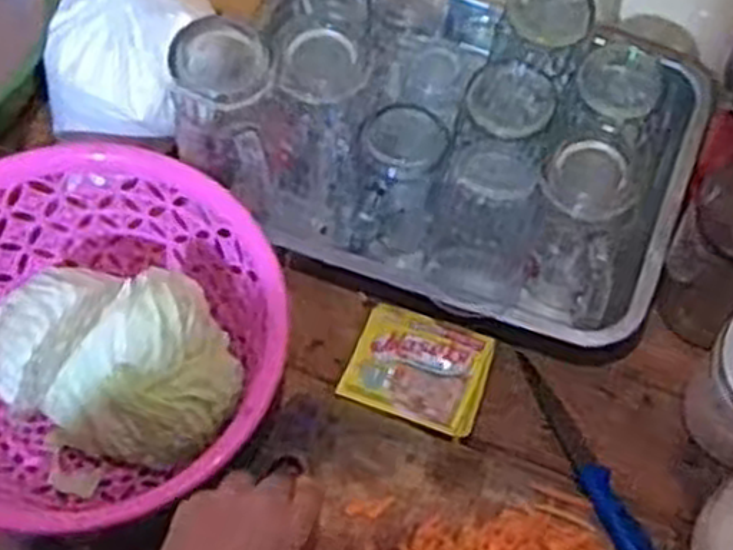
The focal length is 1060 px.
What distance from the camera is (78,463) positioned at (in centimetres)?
71.8

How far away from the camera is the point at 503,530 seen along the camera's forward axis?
665 mm

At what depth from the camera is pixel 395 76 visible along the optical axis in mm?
792

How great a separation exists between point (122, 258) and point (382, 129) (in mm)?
217

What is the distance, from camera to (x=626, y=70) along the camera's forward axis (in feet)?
2.375

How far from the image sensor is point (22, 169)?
740mm

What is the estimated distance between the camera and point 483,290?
29.51 inches

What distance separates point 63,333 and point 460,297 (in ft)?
0.886

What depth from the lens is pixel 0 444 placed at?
726mm

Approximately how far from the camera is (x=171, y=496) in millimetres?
623

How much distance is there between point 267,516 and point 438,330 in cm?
21.3

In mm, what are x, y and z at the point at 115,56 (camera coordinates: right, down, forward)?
(-165, -141, 724)

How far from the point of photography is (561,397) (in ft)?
2.406

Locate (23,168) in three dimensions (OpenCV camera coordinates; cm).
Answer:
(-23.1, -7.0, 74.0)

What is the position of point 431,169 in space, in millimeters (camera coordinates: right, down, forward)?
(46, -71, 742)

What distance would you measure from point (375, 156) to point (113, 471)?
0.913ft

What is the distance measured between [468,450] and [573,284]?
139mm
